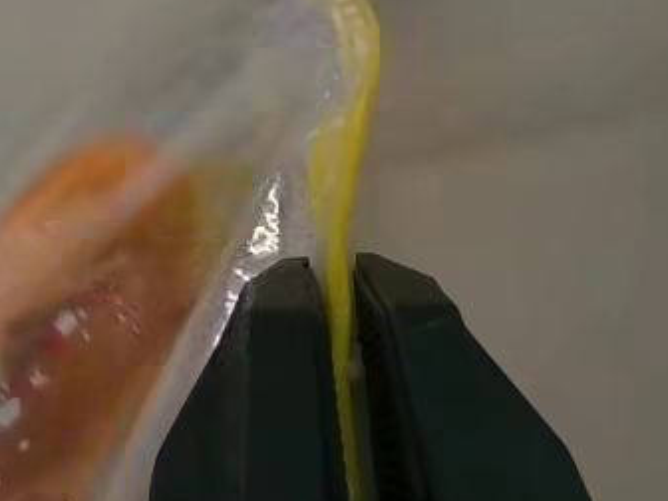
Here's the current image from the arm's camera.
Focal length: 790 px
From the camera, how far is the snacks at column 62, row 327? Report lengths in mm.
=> About 197 mm
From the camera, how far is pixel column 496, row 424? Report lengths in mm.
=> About 69 mm
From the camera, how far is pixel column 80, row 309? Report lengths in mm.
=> About 198 mm
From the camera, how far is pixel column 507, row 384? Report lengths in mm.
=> About 74 mm
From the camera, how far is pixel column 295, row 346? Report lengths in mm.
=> About 74 mm
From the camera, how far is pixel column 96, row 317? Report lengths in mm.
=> About 196 mm
